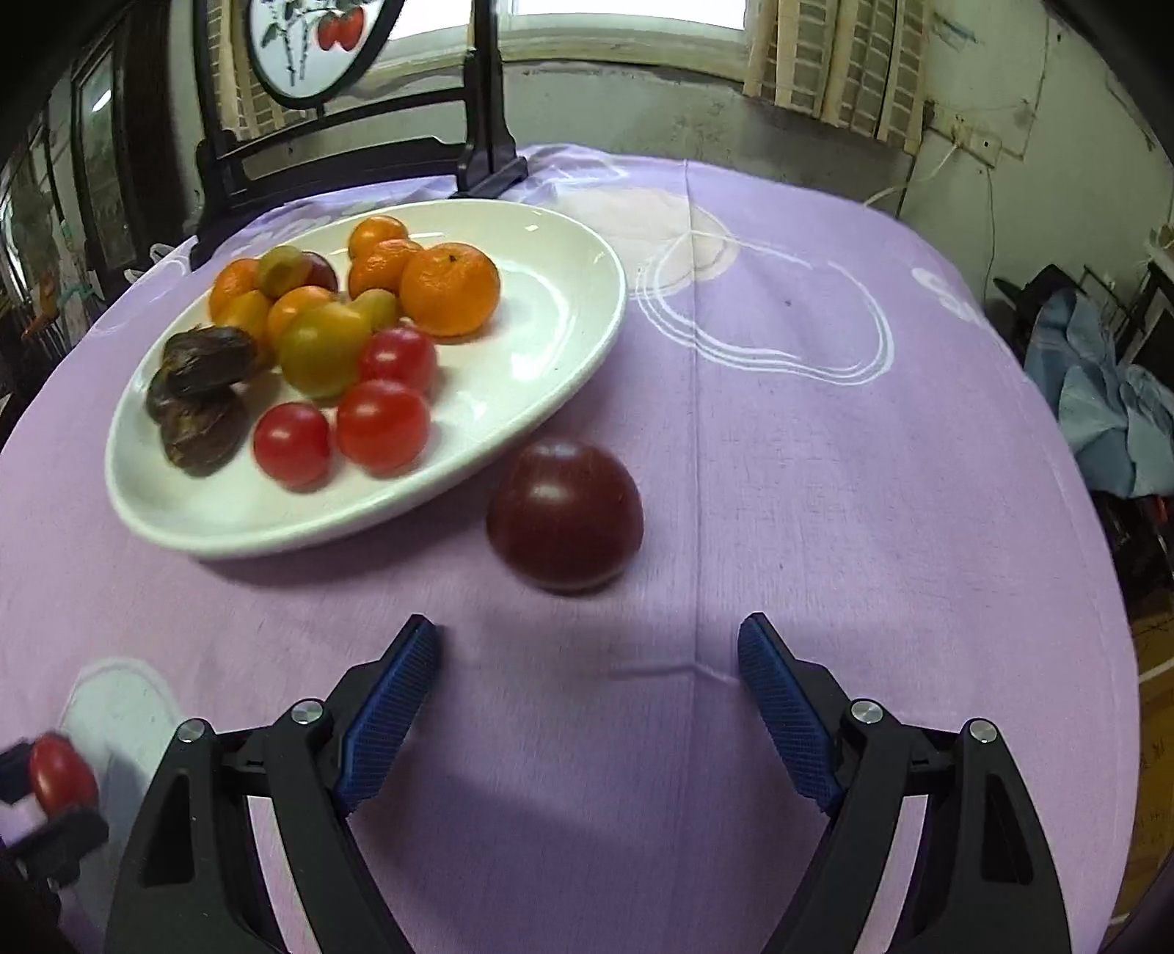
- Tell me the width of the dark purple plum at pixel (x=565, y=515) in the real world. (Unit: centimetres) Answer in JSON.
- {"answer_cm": 3.9}
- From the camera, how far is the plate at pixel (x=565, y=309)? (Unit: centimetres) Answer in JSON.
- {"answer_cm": 18.8}
